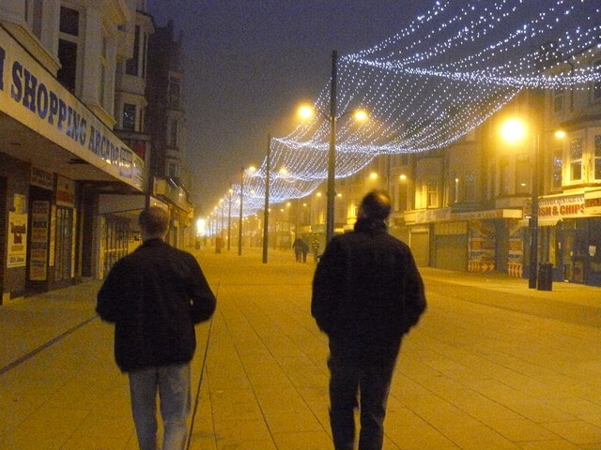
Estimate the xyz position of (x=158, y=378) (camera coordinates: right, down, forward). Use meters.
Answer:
(-0.79, 0.85, 3.94)

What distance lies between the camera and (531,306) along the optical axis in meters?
17.0

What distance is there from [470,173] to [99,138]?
2379 cm

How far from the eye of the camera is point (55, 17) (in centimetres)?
1524

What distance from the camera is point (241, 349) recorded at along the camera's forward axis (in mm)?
9828

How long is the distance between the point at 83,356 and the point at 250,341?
2.53 m

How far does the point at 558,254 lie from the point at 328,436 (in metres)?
23.4

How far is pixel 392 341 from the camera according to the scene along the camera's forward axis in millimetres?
3846

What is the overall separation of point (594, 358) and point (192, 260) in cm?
715

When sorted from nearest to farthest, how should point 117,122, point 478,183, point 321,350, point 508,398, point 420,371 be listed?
point 508,398 → point 420,371 → point 321,350 → point 117,122 → point 478,183

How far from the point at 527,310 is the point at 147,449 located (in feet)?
43.3

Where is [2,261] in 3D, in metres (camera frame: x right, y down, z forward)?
(-5.73, 0.70, 13.68)

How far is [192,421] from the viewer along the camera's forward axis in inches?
235

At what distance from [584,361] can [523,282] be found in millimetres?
17864

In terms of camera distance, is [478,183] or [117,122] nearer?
[117,122]

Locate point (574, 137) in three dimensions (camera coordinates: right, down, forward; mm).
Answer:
(9594, -3077, 24938)

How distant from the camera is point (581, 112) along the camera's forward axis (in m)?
24.9

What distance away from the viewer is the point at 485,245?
33.1 metres

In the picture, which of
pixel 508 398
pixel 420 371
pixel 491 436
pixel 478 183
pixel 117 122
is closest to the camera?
pixel 491 436

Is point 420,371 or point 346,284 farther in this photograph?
point 420,371

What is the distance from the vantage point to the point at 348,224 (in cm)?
5809

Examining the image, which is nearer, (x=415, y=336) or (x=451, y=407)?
(x=451, y=407)

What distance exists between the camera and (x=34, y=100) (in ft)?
31.5
